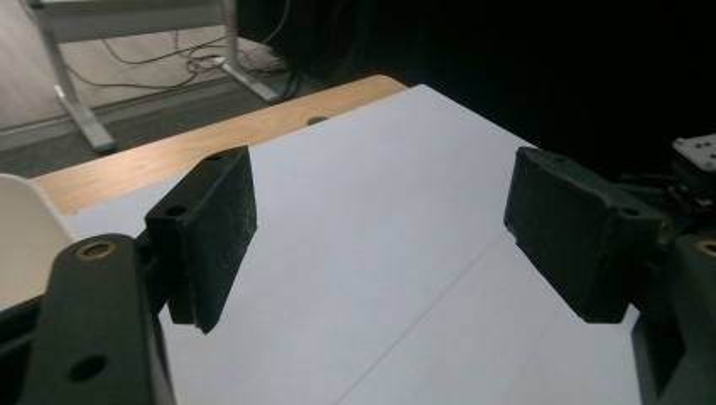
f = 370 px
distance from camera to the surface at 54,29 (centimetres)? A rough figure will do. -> 138 cm
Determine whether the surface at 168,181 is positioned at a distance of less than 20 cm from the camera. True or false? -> false
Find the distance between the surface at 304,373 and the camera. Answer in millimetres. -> 281 mm
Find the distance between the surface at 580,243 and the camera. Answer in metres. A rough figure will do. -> 0.08 m
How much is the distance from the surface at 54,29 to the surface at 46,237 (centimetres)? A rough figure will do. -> 167 cm
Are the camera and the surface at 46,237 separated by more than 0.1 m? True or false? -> true
